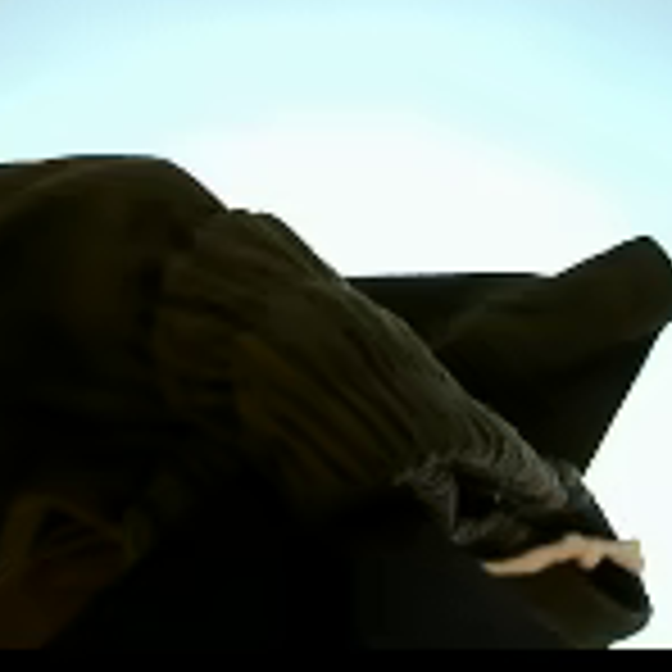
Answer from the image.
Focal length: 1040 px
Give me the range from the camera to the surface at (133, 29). 23.2 inches
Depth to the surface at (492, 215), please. 21.6 inches
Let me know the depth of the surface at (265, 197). 21.9 inches
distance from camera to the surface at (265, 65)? 22.6 inches
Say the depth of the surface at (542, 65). 22.3 inches
